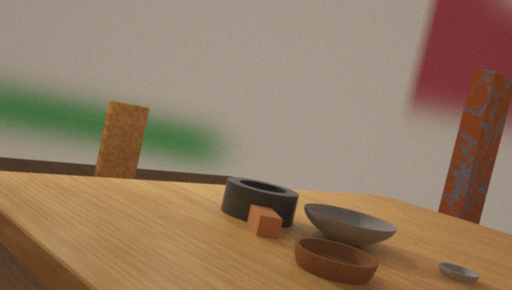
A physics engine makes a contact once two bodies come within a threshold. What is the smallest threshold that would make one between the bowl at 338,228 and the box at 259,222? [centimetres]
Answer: 5.3
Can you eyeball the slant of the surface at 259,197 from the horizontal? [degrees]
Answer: 90
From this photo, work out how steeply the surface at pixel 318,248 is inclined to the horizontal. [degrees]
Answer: 74
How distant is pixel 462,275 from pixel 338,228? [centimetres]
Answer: 16.8
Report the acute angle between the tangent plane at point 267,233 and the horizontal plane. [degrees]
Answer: 90
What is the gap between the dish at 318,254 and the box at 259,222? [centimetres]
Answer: 5.5
